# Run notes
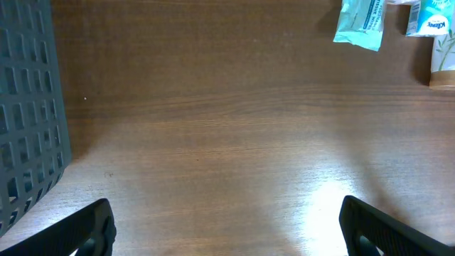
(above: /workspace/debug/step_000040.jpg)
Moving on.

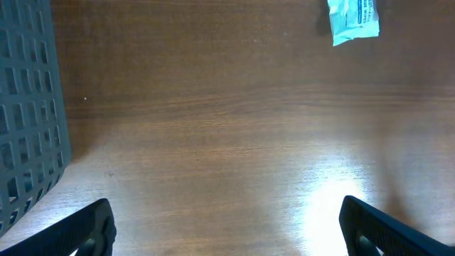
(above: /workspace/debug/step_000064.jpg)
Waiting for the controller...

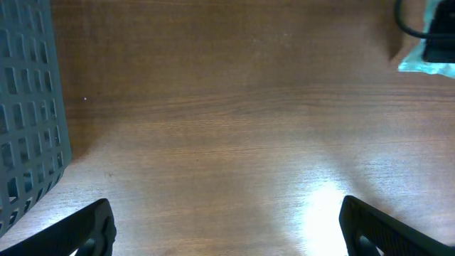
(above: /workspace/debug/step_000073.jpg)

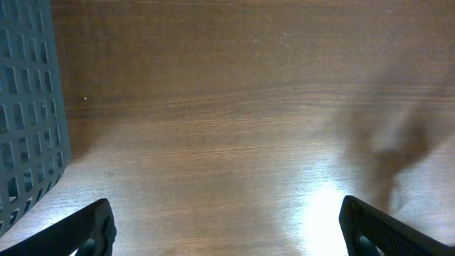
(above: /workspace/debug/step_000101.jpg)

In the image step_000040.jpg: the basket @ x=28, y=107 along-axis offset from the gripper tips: 180 mm
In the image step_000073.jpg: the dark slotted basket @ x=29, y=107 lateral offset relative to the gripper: left by 234 mm
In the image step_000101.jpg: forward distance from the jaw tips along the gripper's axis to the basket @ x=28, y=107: 179 mm
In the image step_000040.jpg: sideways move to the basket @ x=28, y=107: left by 234 mm
